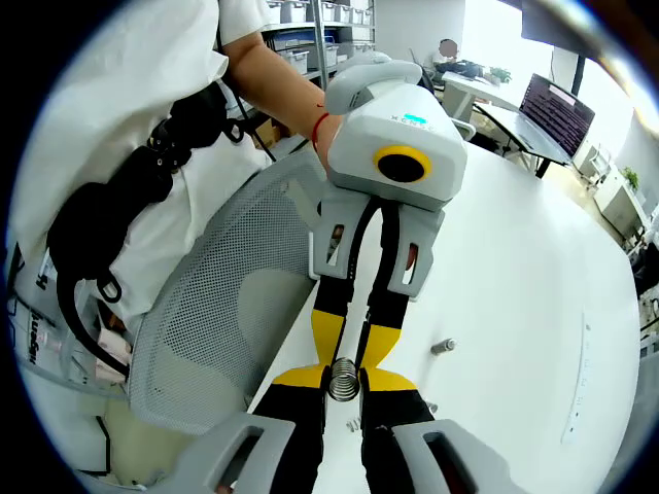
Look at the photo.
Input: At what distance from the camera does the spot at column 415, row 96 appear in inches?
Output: 3.1 inches.
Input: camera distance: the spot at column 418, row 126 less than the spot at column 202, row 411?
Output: Yes.
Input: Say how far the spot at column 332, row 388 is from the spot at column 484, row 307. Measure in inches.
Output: 11.9 inches.
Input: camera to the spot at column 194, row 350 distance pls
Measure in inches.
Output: 8.3 inches.
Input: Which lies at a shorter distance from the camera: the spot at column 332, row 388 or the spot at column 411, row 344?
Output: The spot at column 332, row 388.
